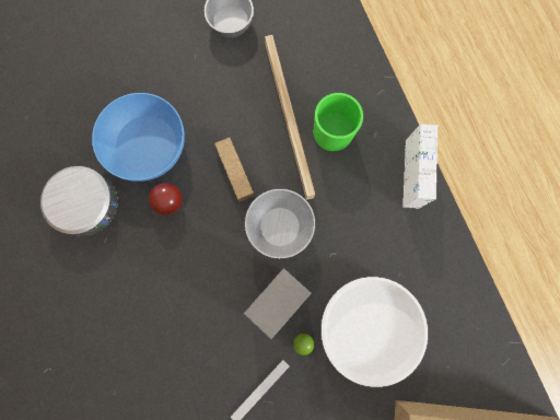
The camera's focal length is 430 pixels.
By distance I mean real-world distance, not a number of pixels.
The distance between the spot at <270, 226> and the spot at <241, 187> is 63 mm.
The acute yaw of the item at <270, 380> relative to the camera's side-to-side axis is 46 degrees.
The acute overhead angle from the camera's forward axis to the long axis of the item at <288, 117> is 14 degrees.
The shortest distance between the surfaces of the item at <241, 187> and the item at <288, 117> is 64 mm.
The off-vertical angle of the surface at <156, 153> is 90 degrees.
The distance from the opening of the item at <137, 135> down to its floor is 34 mm.
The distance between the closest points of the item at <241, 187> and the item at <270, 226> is 17 mm.
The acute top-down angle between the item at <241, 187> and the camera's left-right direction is 67 degrees.
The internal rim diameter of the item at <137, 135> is 111 mm.
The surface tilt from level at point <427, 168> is 0 degrees.
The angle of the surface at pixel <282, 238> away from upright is 89 degrees.
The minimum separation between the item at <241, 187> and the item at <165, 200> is 64 mm.
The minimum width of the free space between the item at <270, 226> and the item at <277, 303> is 14 mm.
